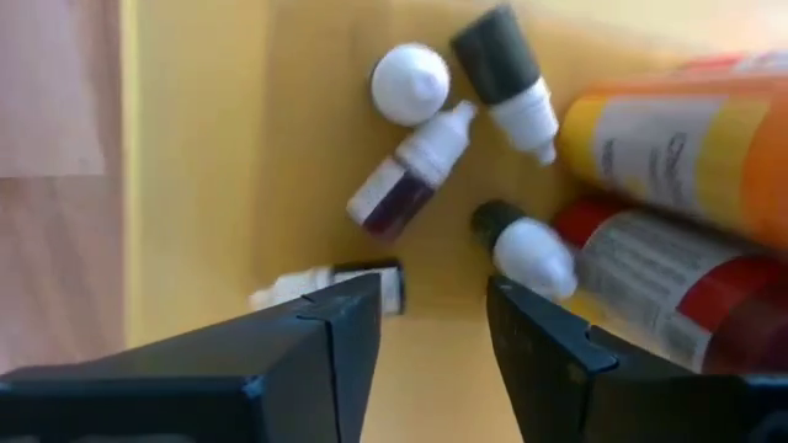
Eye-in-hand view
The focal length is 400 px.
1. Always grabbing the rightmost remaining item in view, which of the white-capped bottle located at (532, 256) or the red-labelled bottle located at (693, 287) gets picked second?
the white-capped bottle
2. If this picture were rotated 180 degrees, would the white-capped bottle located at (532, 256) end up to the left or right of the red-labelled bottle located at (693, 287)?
right
